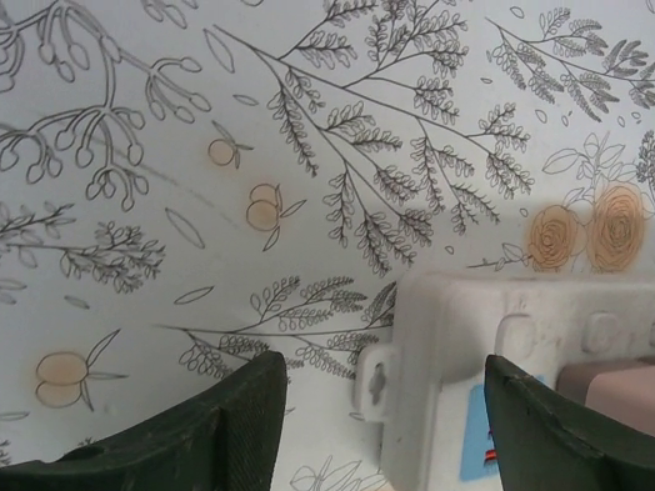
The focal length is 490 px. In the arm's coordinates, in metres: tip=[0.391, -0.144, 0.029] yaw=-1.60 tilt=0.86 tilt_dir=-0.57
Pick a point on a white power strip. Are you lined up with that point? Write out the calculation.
White power strip: at (549, 321)
Going straight down, the gripper lands at: (355, 348)
Offset right in the image ≈ 0.057 m
Offset up in the image ≈ 0.009 m
Image right, in the arm's axes = (cos(yaw), sin(yaw)) = (cos(-1.60), sin(-1.60)) = (-0.029, -1.000)
Image up, in the arm's axes = (-sin(yaw), cos(yaw)) = (1.000, -0.029)
Move = offset right × image right + offset up × image up = 0.057 × (-0.029, -1.000) + 0.009 × (1.000, -0.029) = (0.007, -0.057) m
Target = tip + move = (0.391, -0.144) + (0.007, -0.057) = (0.398, -0.201) m
Distance to move = √(0.007² + (-0.057)²) = 0.057 m
Lined up (within 0.02 m)? 0.057 ≥ 0.02, so no
